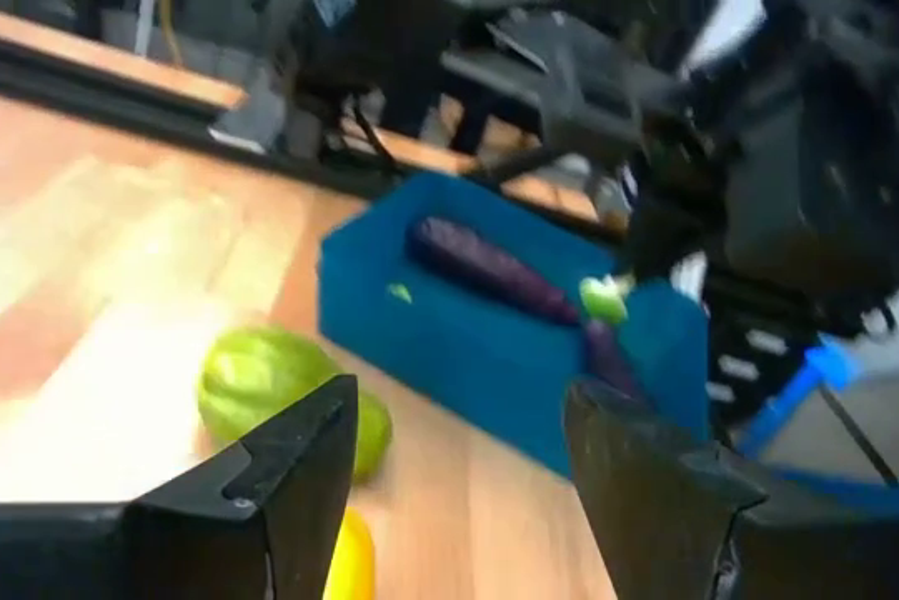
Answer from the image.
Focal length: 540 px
**Determine the distance from the green fruit near column 268, row 365 to the long eggplant near column 447, row 247. Measure in centimeters.**
22.7 cm

**how wide the long eggplant near column 447, row 247 is (centimeters)?**
4.0 cm

**how long is the long eggplant near column 447, row 247 actually, not in the image
Measure in centimeters.**
16.3 cm

